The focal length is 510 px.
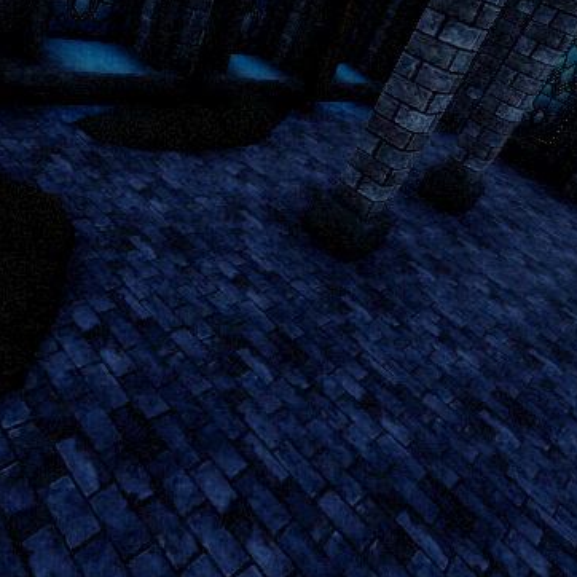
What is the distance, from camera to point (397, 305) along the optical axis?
543 centimetres

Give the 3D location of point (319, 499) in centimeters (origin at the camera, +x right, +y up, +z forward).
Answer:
(16, -126, 336)

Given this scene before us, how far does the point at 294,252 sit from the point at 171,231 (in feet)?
4.39

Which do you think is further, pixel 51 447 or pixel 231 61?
pixel 231 61

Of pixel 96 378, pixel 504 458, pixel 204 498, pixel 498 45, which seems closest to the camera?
pixel 204 498

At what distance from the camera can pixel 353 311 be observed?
503cm

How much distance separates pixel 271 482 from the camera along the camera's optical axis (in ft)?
10.8

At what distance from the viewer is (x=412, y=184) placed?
27.8ft

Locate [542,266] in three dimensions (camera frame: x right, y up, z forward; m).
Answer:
(3.55, 0.37, 7.75)

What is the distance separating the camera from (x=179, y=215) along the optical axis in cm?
509

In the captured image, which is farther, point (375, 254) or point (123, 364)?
point (375, 254)

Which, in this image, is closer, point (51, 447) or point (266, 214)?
point (51, 447)

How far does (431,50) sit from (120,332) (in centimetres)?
364

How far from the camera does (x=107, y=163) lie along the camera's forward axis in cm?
532

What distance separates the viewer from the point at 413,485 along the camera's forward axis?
3758 millimetres

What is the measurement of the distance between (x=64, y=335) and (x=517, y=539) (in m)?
3.29

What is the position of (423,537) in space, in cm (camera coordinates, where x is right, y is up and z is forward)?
(79, -149, 348)

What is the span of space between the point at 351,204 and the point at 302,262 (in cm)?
84

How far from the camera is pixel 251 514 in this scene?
10.1 feet

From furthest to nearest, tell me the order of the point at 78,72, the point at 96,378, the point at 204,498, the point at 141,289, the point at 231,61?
the point at 231,61 → the point at 78,72 → the point at 141,289 → the point at 96,378 → the point at 204,498

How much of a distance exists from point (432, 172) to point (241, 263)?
429 centimetres

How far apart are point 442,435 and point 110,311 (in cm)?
269

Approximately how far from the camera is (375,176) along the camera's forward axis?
5.24m
